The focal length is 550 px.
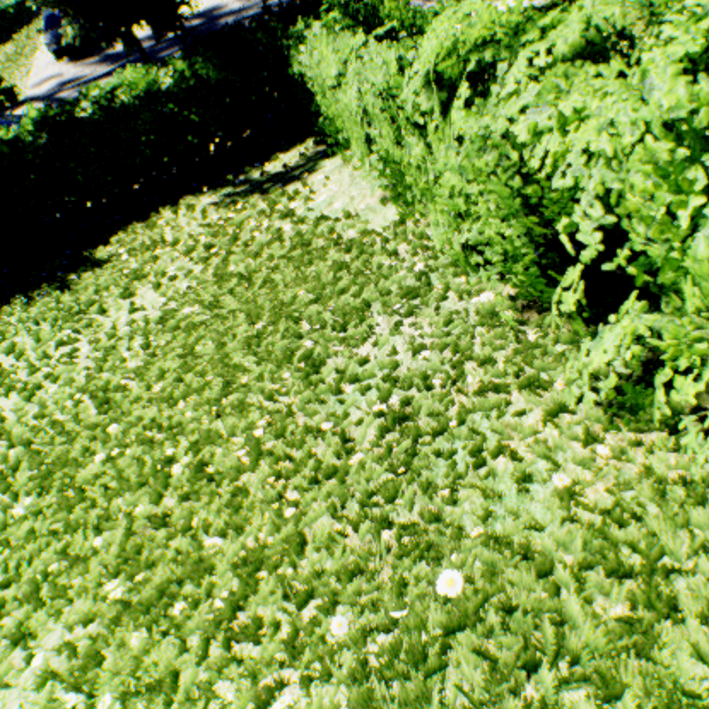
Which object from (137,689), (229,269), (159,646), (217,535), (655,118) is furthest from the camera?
(229,269)

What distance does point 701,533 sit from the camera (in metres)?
1.98

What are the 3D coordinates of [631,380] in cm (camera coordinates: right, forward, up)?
(142, 269, -13)

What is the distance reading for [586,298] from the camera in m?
3.18

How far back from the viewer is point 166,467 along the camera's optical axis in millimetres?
3594

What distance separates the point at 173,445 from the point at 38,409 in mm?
2036

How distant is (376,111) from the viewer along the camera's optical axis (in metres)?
4.37

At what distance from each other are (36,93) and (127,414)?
2376 cm

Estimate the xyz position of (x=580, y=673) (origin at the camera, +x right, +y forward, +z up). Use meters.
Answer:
(0.63, 1.52, -0.88)

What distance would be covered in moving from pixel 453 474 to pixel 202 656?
1292mm

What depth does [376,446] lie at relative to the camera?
296 cm

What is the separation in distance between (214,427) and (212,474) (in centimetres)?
45

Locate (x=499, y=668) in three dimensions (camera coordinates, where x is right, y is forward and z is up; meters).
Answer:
(0.46, 1.74, -0.98)

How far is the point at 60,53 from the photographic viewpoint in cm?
2345

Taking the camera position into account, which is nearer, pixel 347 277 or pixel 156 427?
pixel 156 427

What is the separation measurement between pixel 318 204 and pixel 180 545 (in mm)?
4211

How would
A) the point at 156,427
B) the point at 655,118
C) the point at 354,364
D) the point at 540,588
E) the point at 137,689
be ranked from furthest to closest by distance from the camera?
the point at 156,427, the point at 354,364, the point at 137,689, the point at 540,588, the point at 655,118

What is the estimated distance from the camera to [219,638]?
2.46m

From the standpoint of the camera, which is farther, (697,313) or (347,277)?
(347,277)

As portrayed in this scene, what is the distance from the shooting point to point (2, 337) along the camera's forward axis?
21.3 ft

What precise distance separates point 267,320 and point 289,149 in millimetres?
4973

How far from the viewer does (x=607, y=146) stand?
185 cm

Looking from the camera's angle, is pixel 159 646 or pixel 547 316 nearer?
pixel 159 646
